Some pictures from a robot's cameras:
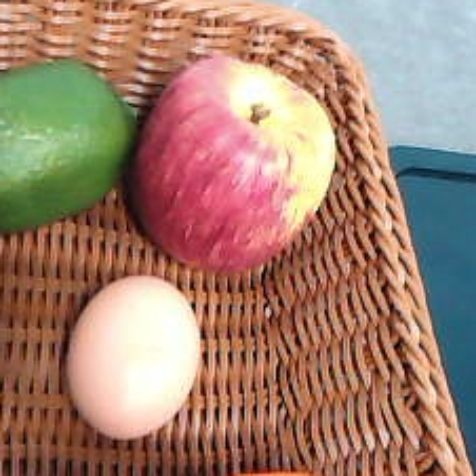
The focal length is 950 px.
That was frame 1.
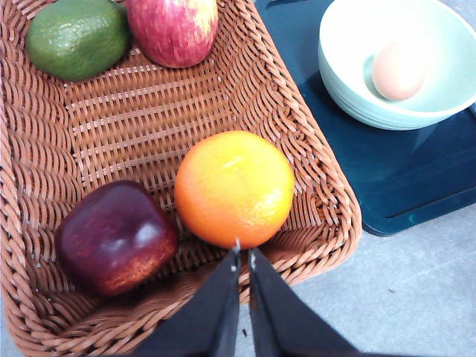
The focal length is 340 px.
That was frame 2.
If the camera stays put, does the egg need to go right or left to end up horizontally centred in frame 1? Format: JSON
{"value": "right"}
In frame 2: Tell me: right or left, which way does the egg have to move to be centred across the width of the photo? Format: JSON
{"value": "left"}
